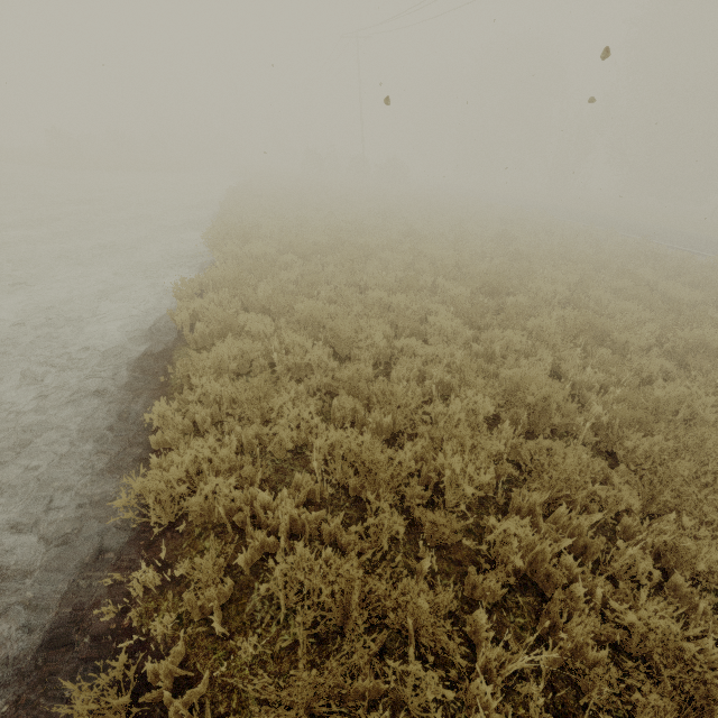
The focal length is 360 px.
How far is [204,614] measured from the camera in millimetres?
2586

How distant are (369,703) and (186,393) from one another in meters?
3.71

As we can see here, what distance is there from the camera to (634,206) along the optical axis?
114 feet

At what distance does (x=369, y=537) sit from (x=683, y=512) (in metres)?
2.82

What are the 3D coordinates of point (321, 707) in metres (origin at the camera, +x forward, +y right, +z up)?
(2.04, -0.21, -1.97)

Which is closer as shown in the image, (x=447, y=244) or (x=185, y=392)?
(x=185, y=392)

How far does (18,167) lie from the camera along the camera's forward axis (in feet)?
88.8

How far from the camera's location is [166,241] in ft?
40.1

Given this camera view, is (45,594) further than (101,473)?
No

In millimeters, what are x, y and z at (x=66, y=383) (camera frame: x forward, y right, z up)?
(5016, -4083, -337)

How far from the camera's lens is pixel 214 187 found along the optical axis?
1067 inches

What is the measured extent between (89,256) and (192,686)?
37.5 ft

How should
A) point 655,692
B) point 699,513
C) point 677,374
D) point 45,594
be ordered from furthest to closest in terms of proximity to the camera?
point 677,374
point 699,513
point 45,594
point 655,692

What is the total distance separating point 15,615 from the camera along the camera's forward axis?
2615 millimetres

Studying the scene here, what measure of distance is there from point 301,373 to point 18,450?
328cm

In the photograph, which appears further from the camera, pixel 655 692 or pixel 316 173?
pixel 316 173

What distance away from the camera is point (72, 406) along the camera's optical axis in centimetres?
459

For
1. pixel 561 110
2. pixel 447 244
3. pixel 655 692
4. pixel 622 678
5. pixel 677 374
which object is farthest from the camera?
pixel 561 110

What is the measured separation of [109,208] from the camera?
649 inches
